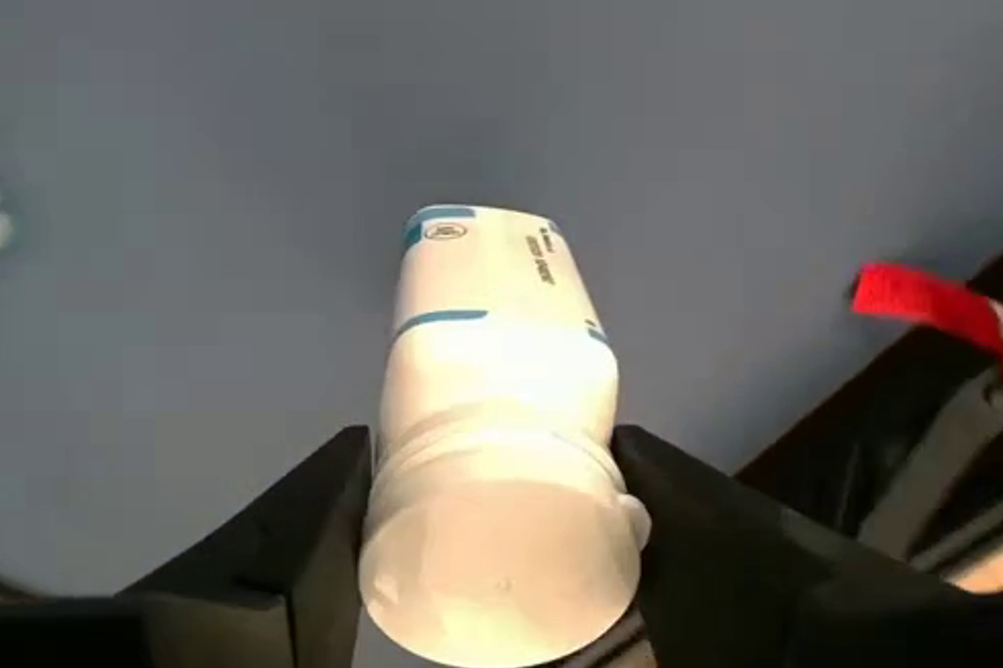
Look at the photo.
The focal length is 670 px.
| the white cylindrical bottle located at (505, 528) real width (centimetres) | 3.3 |
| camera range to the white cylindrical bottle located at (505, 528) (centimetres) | 8.5 |
